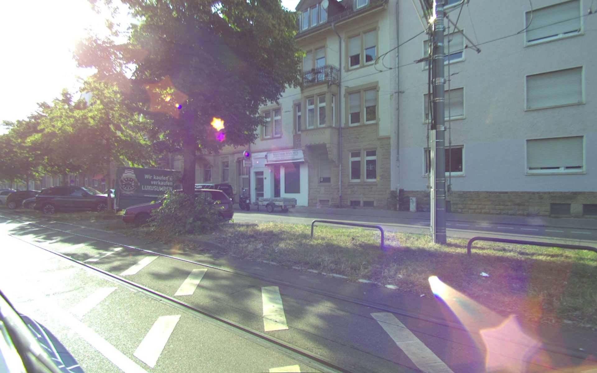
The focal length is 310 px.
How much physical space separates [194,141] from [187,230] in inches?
111

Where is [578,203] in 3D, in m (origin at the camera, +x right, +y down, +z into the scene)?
(12.03, 0.73, 13.12)

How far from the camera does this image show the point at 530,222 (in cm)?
1243

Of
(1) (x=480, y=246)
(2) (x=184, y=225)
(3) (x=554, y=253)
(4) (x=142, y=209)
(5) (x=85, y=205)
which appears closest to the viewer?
(3) (x=554, y=253)

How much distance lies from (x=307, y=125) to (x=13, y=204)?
23.8 metres

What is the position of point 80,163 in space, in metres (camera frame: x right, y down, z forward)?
(-12.13, -1.23, 17.64)

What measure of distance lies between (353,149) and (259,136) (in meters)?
10.0

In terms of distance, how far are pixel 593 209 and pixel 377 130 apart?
10.3 metres

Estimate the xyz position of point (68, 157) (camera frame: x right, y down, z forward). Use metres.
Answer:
(-11.05, -1.33, 15.20)

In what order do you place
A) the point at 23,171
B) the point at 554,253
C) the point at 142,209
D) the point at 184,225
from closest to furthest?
1. the point at 554,253
2. the point at 184,225
3. the point at 142,209
4. the point at 23,171

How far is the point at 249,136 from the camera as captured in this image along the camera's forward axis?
10104 millimetres

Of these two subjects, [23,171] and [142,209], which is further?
[23,171]

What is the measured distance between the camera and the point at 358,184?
1950 cm

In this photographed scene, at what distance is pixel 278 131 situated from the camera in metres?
24.5

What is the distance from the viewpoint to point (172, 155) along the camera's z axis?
10.6m

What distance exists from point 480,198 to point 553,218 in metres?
2.86

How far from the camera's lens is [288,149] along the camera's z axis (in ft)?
75.5

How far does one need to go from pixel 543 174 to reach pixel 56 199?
25.2 metres

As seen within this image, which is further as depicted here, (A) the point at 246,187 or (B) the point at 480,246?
(A) the point at 246,187

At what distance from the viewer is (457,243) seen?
756 centimetres

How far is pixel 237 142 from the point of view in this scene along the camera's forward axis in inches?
390

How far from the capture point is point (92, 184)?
47.2m

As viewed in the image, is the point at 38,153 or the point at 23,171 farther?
the point at 23,171
